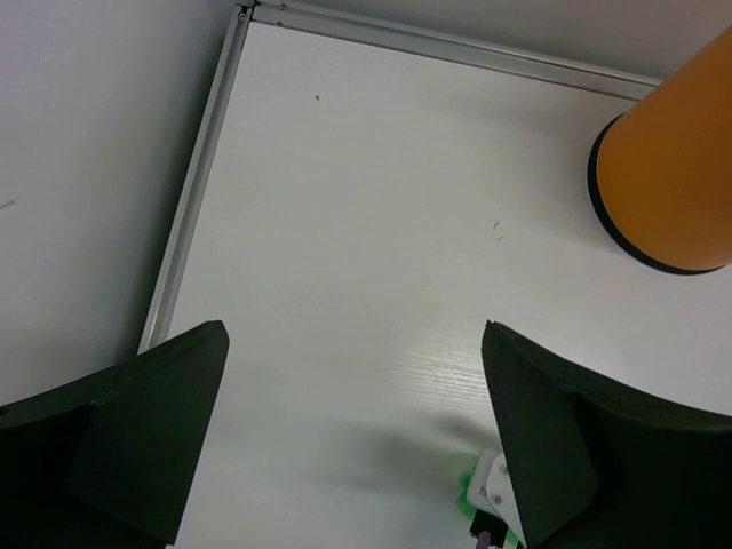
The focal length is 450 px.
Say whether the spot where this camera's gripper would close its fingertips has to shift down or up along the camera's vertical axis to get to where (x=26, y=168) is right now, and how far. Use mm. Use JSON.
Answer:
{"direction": "up", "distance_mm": 108}

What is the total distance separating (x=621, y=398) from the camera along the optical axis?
0.264 feet

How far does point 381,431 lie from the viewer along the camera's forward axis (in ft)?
1.576

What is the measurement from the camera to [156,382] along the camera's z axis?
0.101 meters

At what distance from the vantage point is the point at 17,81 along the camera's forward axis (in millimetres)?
349

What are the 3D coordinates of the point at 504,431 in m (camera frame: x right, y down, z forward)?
(0.038, 0.044, 0.124)

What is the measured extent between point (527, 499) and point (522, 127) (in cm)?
55.6

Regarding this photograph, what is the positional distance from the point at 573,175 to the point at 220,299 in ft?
1.510

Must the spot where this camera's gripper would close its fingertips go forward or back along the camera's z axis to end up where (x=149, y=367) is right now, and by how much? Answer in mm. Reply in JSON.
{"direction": "back", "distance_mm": 49}

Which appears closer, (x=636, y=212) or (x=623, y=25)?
(x=636, y=212)

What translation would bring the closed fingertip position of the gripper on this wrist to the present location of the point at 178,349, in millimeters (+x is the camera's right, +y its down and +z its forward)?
(-42, 1, -35)

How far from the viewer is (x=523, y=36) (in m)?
0.623

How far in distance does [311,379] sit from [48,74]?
36.9 cm

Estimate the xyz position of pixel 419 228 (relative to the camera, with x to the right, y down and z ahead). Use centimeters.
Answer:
(5.8, -5.6, 53.6)

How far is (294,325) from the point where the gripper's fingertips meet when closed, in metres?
0.358

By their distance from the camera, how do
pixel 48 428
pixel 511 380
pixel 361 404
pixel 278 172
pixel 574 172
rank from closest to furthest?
pixel 48 428 → pixel 511 380 → pixel 361 404 → pixel 278 172 → pixel 574 172

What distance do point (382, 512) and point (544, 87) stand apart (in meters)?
0.562

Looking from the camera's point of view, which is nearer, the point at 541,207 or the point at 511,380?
the point at 511,380

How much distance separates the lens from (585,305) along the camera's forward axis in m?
0.533

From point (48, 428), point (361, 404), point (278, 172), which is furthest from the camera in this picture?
point (278, 172)

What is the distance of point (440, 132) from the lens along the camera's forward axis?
56.7 cm

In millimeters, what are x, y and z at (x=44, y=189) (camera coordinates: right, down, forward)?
(-292, -77, 396)

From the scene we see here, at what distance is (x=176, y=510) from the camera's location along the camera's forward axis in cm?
11.3

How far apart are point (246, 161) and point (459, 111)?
276 millimetres

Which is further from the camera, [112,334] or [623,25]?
[623,25]

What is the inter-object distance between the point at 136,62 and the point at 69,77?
117mm

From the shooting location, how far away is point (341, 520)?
1.501 feet
